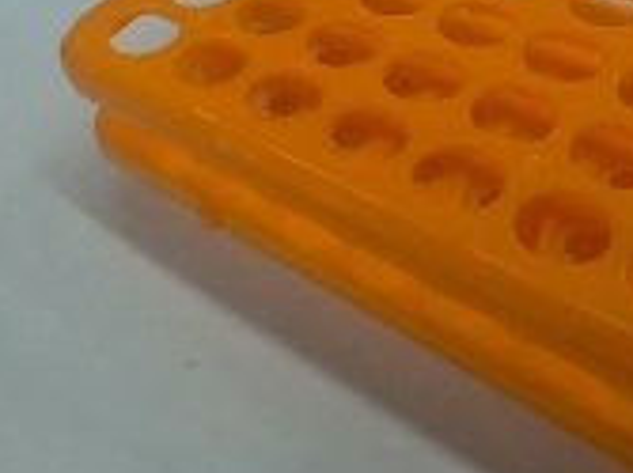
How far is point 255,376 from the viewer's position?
0.195 m

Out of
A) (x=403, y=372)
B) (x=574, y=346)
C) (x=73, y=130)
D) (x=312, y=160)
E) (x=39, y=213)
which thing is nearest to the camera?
(x=574, y=346)

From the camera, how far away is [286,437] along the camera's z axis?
7.27 inches

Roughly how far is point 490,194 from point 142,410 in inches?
3.66

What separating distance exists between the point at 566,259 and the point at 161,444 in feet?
0.317

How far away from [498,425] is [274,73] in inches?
3.67

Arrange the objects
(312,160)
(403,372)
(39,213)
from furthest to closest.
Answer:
1. (39,213)
2. (403,372)
3. (312,160)

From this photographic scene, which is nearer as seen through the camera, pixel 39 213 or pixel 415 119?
pixel 415 119

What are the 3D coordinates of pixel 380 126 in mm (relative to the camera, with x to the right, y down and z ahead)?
(14, -24, 180)

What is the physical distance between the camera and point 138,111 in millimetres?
194

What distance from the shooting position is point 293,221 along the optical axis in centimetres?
18.8

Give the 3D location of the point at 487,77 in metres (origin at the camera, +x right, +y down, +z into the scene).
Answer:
(0.037, -0.035, 0.183)

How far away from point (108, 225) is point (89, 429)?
0.203 feet

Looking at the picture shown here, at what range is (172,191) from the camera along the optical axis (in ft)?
0.686

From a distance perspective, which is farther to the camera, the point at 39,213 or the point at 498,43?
the point at 39,213

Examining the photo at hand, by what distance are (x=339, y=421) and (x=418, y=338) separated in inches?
1.02

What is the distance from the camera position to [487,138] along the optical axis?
0.559 ft

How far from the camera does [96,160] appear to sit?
0.800 ft

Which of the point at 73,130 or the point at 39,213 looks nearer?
the point at 39,213

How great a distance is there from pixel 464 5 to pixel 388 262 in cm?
7.2

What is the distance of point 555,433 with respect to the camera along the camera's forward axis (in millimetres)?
182

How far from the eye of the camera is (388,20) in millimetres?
197

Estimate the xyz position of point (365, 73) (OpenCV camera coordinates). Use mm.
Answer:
(11, -37, 186)
